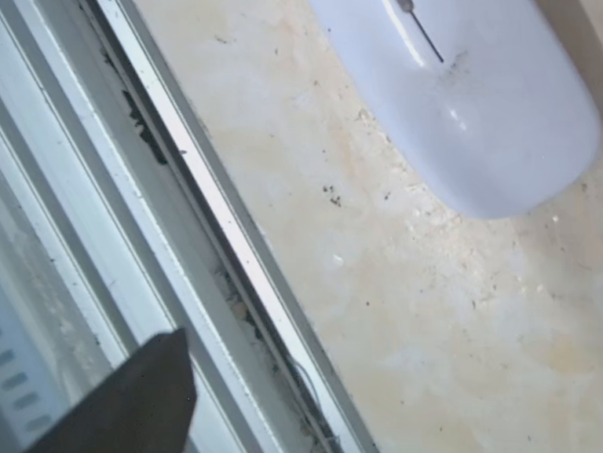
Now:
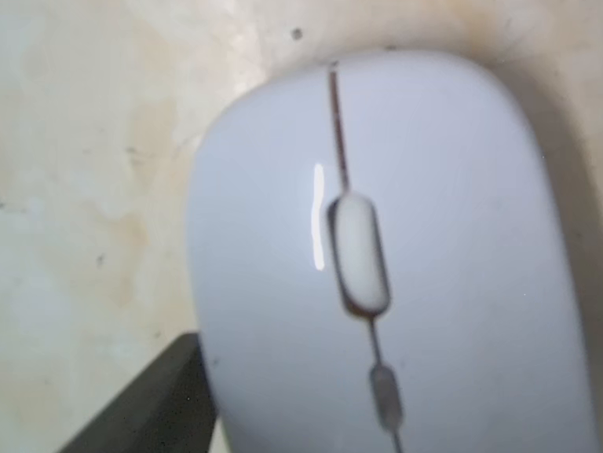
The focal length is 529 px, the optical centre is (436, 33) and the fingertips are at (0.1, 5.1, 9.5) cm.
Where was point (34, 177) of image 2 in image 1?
[235, 19]
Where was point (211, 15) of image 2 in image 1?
out of view
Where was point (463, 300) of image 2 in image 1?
out of view
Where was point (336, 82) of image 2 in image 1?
out of view
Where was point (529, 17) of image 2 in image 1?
out of view
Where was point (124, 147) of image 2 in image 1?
out of view
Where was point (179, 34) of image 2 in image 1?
out of view
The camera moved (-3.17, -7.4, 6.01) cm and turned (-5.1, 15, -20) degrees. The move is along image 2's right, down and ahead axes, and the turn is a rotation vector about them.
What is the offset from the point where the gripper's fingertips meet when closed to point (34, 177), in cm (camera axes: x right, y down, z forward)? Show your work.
Match in image 1: (235, 19)
Lens distortion: small
With the camera's turn undone = (235, 19) rotated by (5.1, -15, 20) degrees = (83, -139)
Shift in y = -139 - 177 = -316 px
Pixels from centre = -139 - 33 = -172 px
Depth = (focal length × move down - pixels from centre × move ahead) / shift = (529 × (-7.4) - (-172) × 6.01) / (-316) = (-3914.6 - (-1033.72)) / (-316) = -2880.88 / (-316) = 9.1 cm
Right of the camera ≈ -6.9 cm
Down from the camera ≈ 2.3 cm
From the fingertips = (right, down, depth) - fingertips = (-6.9, 2.3, 9.1) - (0.1, 5.1, 9.5) = (-7.0, -2.8, -0.4) cm
Between the fingers? no
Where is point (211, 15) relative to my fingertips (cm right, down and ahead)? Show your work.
Match in image 1: out of view, so can't triangulate
Depth ≈ 8.8 cm
Right of the camera = (x - centre x) × depth / focal length = (211 - 436) × 8.8 / 529 = -3.7 cm
Down from the camera = (y - centre y) × depth / focal length = (15 - 33) × 8.8 / 529 = -0.3 cm
From the fingertips = (right, down, depth) - fingertips = (-3.7, -0.3, 8.8) - (0.1, 5.1, 9.5) = (-3.8, -5.4, -0.7) cm
Between the fingers? no
